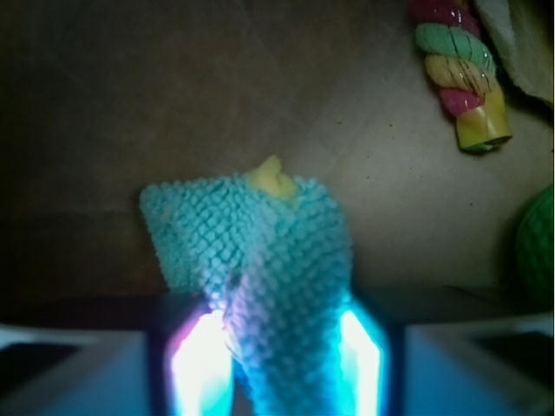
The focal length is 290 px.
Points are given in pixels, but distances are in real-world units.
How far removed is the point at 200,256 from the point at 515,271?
3.34 inches

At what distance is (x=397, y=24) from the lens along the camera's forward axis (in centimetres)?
8.2

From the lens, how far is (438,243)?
0.079m

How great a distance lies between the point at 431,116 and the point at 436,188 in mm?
22

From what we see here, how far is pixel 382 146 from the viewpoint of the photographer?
0.274 feet

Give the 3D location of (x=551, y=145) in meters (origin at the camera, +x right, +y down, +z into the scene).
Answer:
(0.083, -0.019, 0.073)

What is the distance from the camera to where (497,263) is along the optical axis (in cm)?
7.4

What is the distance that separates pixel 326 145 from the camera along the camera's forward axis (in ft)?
0.272

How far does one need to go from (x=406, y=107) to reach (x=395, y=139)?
0.035 ft

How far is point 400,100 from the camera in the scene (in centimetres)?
8.3

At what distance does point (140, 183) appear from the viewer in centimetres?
7.1

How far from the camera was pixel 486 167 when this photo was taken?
0.078 m

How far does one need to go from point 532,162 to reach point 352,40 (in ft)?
0.206

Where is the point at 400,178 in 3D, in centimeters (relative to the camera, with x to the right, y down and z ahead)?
(4.0, -1.0, 8.3)
